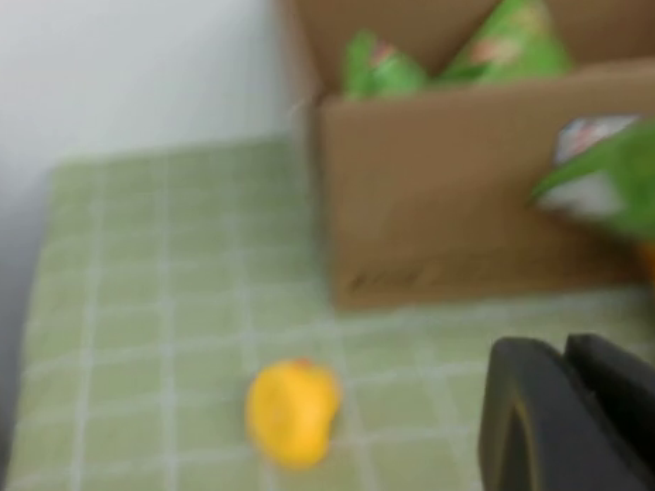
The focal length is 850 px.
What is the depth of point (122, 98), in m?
0.681
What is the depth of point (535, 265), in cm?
49.9
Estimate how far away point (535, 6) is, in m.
0.622
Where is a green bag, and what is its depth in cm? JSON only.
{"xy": [514, 45], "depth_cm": 56.7}
